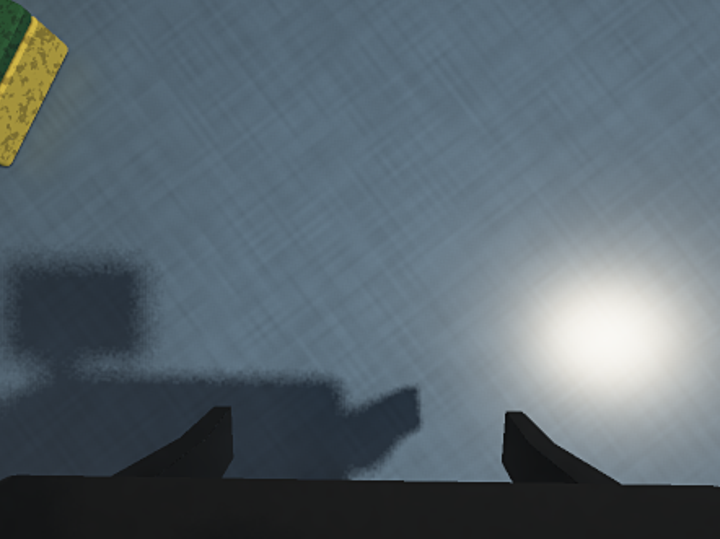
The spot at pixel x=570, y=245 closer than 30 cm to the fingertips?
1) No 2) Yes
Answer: 2)
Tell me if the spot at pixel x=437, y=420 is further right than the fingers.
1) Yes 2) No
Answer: 1)
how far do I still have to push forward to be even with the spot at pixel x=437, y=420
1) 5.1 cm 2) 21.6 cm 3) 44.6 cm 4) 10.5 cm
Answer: 1)
